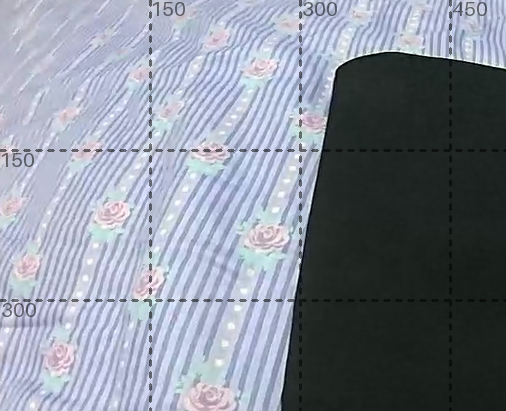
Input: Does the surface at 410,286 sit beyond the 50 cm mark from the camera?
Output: No.
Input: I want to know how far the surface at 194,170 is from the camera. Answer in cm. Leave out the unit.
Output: 29.6
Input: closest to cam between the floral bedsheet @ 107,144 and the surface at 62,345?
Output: surface at 62,345
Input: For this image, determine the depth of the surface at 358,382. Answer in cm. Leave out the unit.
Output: 18.5
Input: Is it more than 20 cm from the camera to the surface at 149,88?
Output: Yes.
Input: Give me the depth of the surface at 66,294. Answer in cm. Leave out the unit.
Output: 25.2
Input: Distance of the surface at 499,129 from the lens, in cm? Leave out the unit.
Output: 27.5
